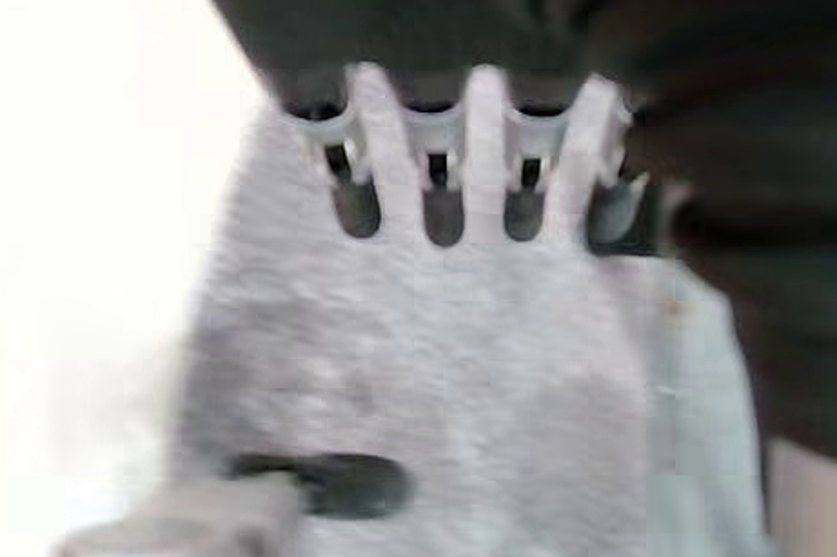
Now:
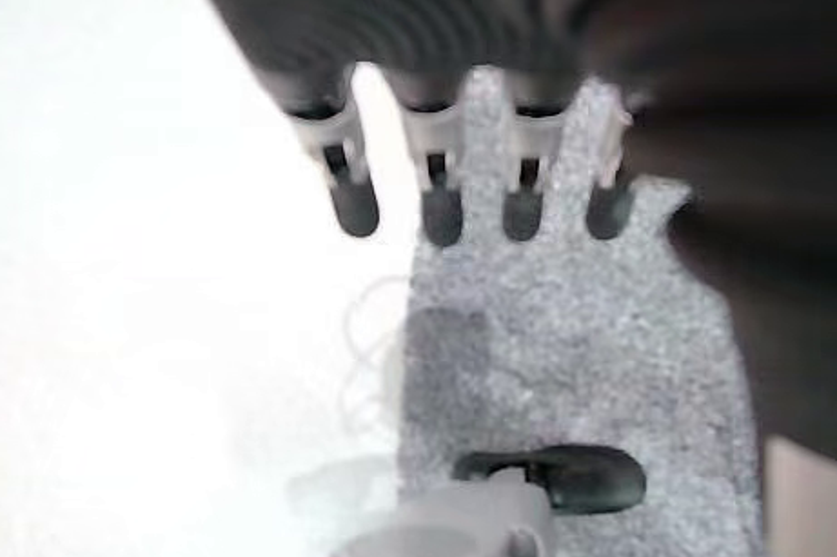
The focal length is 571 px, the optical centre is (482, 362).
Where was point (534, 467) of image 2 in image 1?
[310, 472]
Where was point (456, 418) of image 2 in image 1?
[235, 419]
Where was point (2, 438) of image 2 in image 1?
out of view
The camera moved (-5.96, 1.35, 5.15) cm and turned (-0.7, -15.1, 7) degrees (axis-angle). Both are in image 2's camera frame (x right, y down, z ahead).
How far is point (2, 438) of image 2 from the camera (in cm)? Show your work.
Match in image 1: out of view, so can't triangulate
Estimated depth ≈ 66.6 cm
